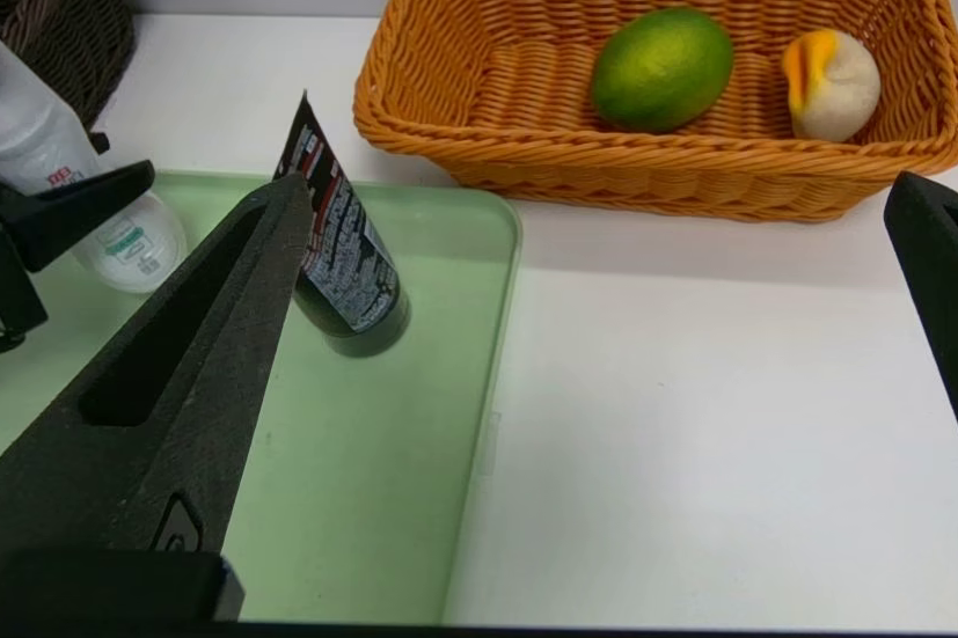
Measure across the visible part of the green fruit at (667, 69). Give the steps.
True size: about 7.5 cm
Endpoints: (594, 69), (731, 69)
Apparent size = 731 - 594 = 137 px
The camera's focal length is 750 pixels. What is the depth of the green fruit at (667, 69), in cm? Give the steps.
Distance = focal length * true size / apparent size = 750 * 7.5 / 137 = 41.1 cm
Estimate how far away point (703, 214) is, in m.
0.42
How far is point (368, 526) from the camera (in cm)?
33.9
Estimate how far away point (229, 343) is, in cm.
8.6
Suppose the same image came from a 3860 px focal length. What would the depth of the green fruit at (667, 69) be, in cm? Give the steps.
Distance = focal length * true size / apparent size = 3860 * 7.5 / 137 = 211.3 cm
